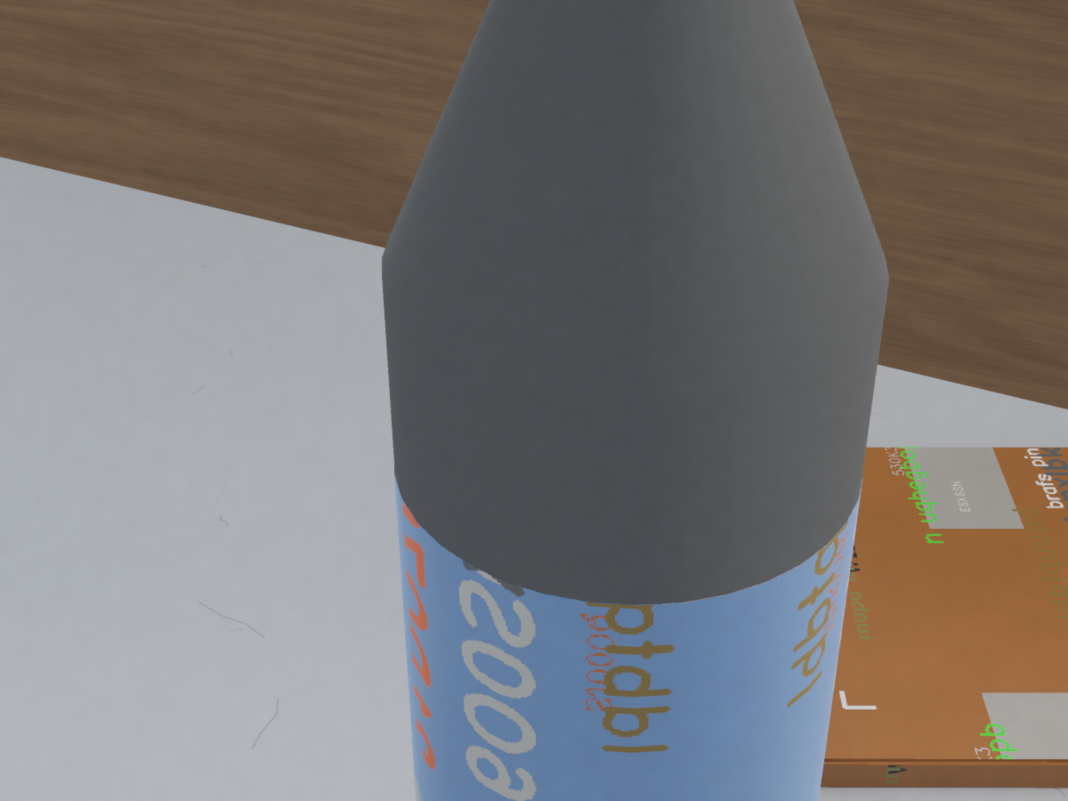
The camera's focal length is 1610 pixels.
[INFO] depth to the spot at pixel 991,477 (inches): 19.3
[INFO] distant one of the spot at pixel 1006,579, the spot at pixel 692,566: spot at pixel 1006,579
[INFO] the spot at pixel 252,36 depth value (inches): 39.2
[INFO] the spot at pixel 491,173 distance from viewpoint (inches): 8.4
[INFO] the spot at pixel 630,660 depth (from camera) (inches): 9.3
